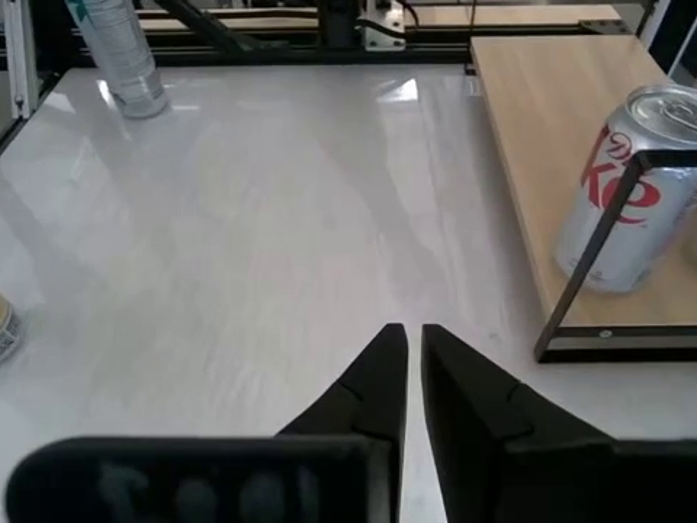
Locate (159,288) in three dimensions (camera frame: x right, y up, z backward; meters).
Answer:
(-0.156, -0.022, -0.394)

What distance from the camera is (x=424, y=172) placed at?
475 millimetres

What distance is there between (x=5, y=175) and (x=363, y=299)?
0.40m

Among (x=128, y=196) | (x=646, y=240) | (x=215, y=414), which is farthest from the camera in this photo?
(x=128, y=196)

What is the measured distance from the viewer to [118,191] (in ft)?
1.56

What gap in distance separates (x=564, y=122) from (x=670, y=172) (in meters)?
0.23

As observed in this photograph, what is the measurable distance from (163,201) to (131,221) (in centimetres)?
3.5

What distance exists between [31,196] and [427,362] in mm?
513

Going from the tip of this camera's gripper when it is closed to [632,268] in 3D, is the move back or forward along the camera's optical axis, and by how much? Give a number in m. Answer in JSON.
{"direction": "forward", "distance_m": 0.173}

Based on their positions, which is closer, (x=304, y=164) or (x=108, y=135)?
(x=304, y=164)

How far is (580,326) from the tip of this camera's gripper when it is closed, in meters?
0.23

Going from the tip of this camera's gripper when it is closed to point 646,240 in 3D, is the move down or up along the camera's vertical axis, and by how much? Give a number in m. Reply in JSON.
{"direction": "up", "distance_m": 0.031}

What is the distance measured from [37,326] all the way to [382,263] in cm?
27.8

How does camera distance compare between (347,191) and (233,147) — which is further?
(233,147)

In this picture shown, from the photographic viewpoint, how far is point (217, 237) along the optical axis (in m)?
0.43

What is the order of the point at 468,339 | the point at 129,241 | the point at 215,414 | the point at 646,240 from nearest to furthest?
1. the point at 646,240
2. the point at 215,414
3. the point at 468,339
4. the point at 129,241

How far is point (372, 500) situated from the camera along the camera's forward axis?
0.109 ft

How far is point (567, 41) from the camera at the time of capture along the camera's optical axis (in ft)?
1.79

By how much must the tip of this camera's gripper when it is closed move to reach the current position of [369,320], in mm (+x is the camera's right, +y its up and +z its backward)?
(1, -27, -256)

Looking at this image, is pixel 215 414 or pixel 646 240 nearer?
pixel 646 240

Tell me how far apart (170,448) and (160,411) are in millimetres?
325

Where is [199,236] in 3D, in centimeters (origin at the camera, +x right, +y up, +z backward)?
(-13.4, 2.3, -43.1)

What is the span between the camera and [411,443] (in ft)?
0.99

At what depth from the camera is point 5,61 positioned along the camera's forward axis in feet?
2.07

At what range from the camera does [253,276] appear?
1.304 ft

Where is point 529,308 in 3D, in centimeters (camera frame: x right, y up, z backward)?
(14.3, -3.7, -36.4)

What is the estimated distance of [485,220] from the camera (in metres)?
0.43
